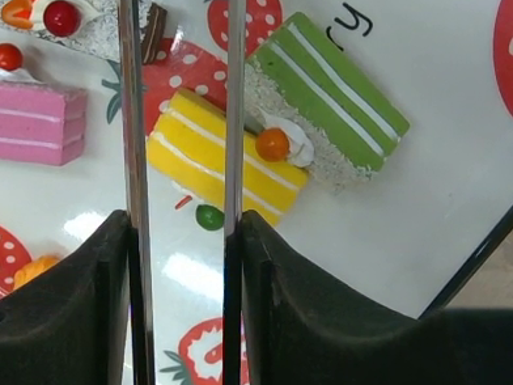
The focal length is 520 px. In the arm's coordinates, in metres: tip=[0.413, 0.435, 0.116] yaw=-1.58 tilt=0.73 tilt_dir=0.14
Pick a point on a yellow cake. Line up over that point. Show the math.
Yellow cake: pixel (185, 146)
Spot straight below the gripper: (208, 177)
Error right in the image ≈ -0.009 m
Error up in the image ≈ 0.013 m
Image right, in the arm's axes = (cos(yaw), sin(yaw)) = (cos(-1.58), sin(-1.58)) = (-0.009, -1.000)
Image up, in the arm's axes = (-sin(yaw), cos(yaw)) = (1.000, -0.009)
Move = error right * image right + error up * image up = -0.009 * (-0.009, -1.000) + 0.013 * (1.000, -0.009) = (0.013, 0.009) m
Goal = tip + move = (0.413, 0.435) + (0.013, 0.009) = (0.426, 0.444) m
Distance to move = sqrt(0.013^2 + 0.009^2) = 0.016 m
Lined up before moving (within 0.02 m)? 0.016 < 0.02, so yes
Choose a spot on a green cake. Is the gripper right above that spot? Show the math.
Green cake: pixel (301, 80)
Spot straight below the gripper: (208, 177)
Error right in the image ≈ 0.036 m
Error up in the image ≈ 0.039 m
Image right, in the arm's axes = (cos(yaw), sin(yaw)) = (cos(-1.58), sin(-1.58)) = (-0.009, -1.000)
Image up, in the arm's axes = (-sin(yaw), cos(yaw)) = (1.000, -0.009)
Move = error right * image right + error up * image up = 0.036 * (-0.009, -1.000) + 0.039 * (1.000, -0.009) = (0.039, -0.036) m
Goal = tip + move = (0.413, 0.435) + (0.039, -0.036) = (0.452, 0.399) m
Distance to move = sqrt(0.039^2 + (-0.036)^2) = 0.053 m
Lined up (within 0.02 m)? 0.053 >= 0.02, so no
